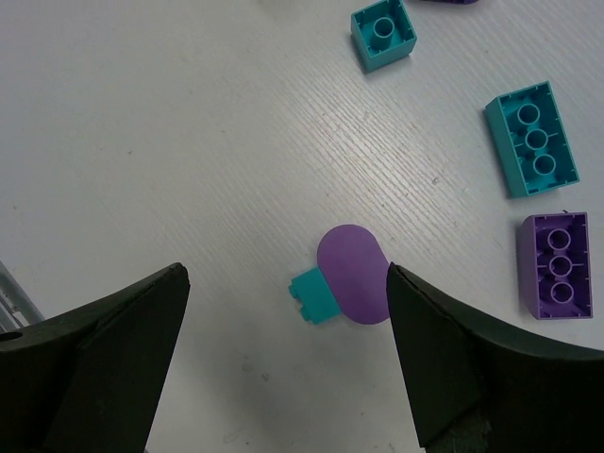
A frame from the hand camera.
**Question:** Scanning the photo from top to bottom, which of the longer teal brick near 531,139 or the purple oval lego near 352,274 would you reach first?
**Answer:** the longer teal brick

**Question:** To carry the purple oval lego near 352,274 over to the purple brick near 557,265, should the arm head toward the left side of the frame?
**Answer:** no

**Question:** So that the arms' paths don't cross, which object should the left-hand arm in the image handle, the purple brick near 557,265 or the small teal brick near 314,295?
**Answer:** the small teal brick

